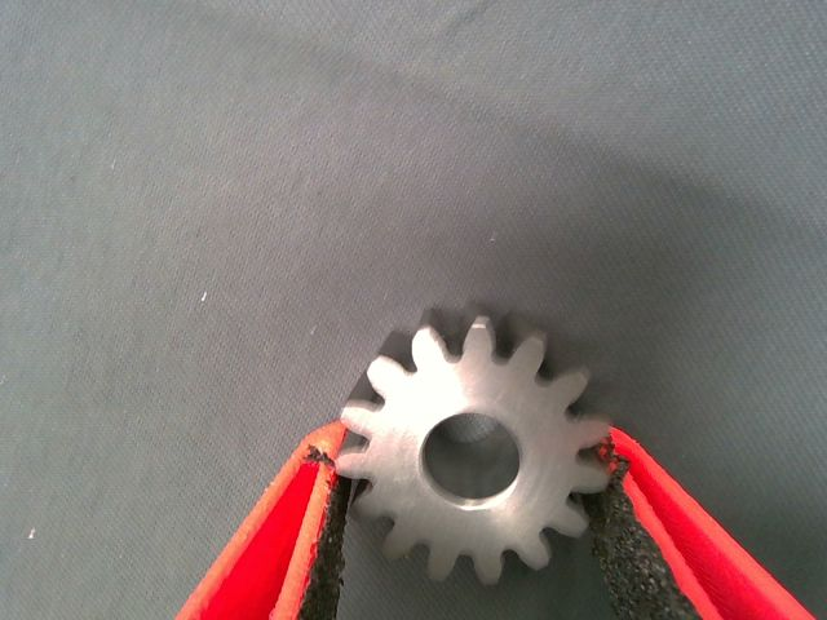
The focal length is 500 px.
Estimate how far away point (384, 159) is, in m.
0.098
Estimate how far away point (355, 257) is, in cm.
10.1
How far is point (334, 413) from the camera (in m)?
0.104
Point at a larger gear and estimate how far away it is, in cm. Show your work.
Pixel: (478, 381)
Edge pixels: (380, 516), (587, 377)
Size in the image = √((587 − 380)² + (516 − 377)²) = 249 px
True size ≈ 3.8 cm
Distance = focal length × true size ÷ size in the image = 500 × 3.8 ÷ 249 = 7.6 cm
